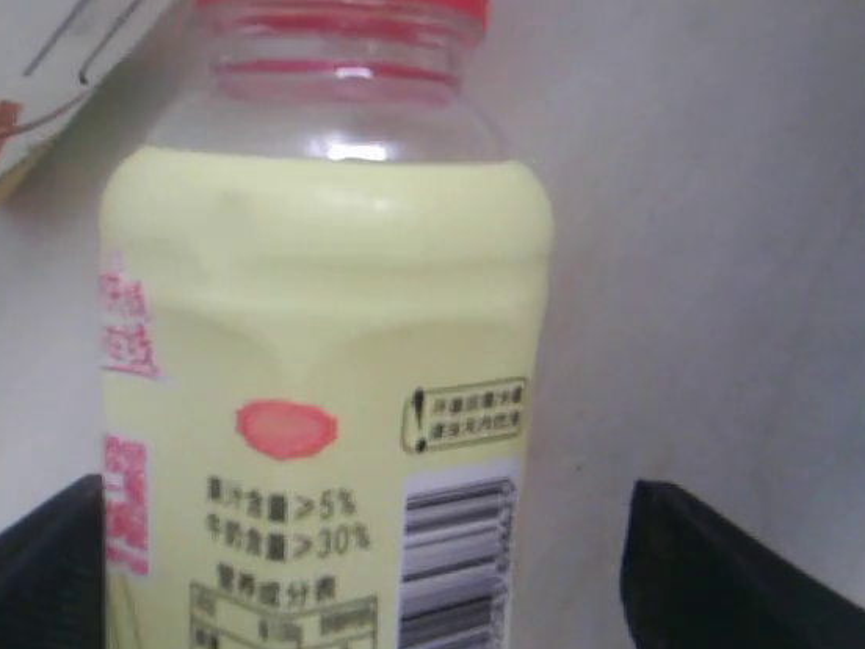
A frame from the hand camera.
For the fingertips to meet the yellow bottle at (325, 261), what sideways, vertical and forward/back shift is required? Use a full sentence.
The end effector reaches the yellow bottle with its fingertips after moving 0 in to the left, 2 in up and 1 in back.
